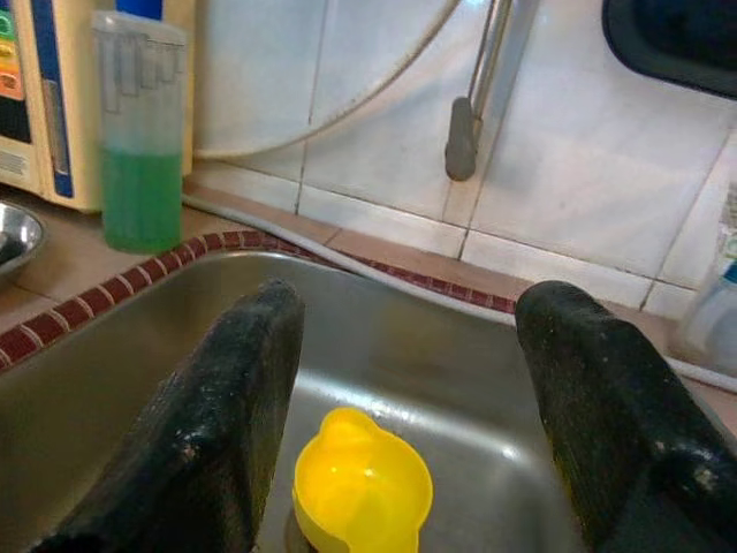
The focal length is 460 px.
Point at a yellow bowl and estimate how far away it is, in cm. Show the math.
Location: (362, 492)
Edges: (295, 480), (431, 480)
Span in pixels = 431 - 295 = 136 px
True span ≈ 10.7 cm
Distance = focal length × true span / span in pixels = 460 × 10.7 / 136 = 36.2 cm
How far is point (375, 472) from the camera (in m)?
0.394
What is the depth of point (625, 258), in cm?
45.9
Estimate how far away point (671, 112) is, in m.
0.406
